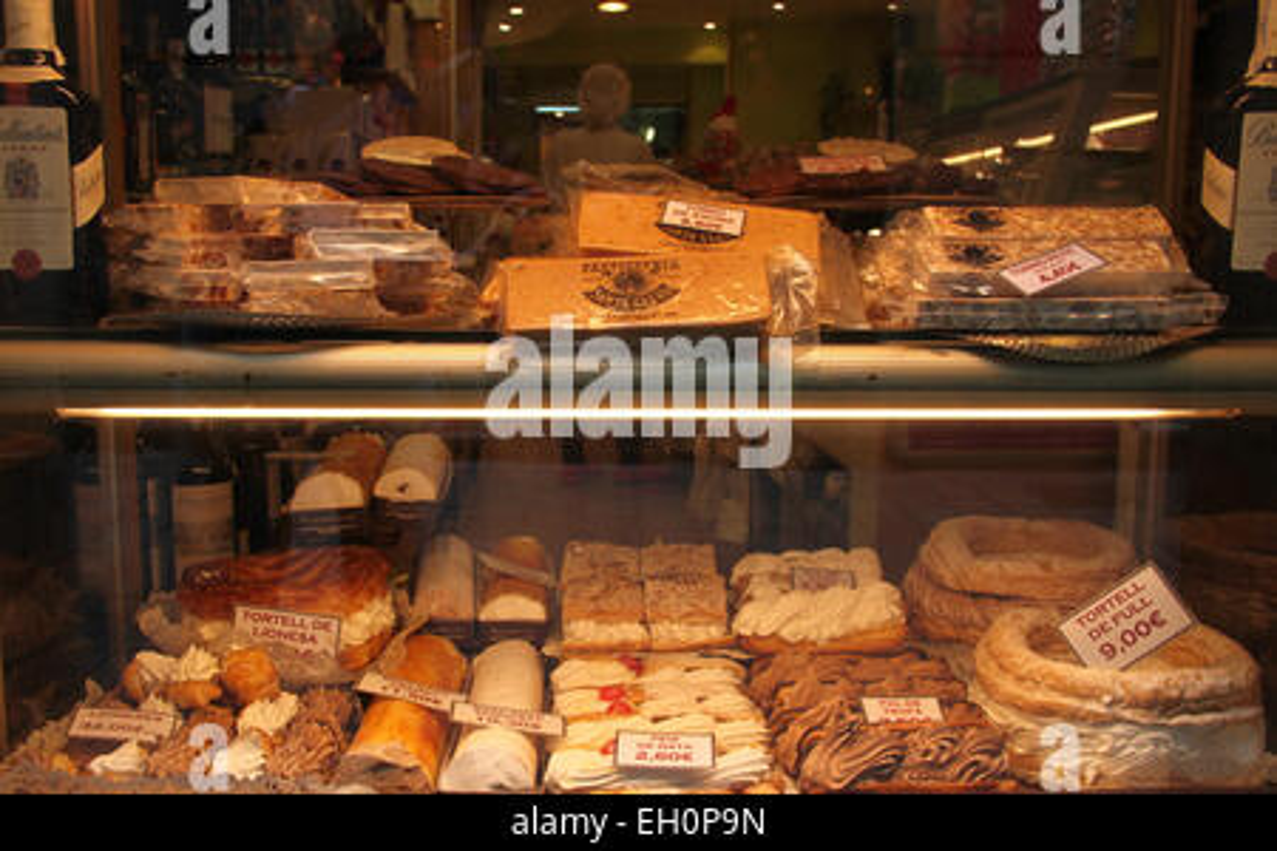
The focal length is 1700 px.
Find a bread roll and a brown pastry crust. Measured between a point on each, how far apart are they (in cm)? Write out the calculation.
Bread roll: pixel (407, 724), depth: about 158.4 cm
Brown pastry crust: pixel (1108, 690), depth: about 154.9 cm
Difference across the image: about 64.5 cm
Depth difference = 158.4 - 154.9 = 3.5 cm
Straight-line distance = sqrt(difference across the image^2 + depth difference^2) = sqrt(64.5^2 + 3.5^2) = 64.6 cm
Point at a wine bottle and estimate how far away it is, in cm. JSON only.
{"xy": [202, 503], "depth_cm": 178.4}
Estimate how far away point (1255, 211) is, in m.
1.565
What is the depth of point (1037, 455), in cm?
179.9
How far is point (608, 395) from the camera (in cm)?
148.1
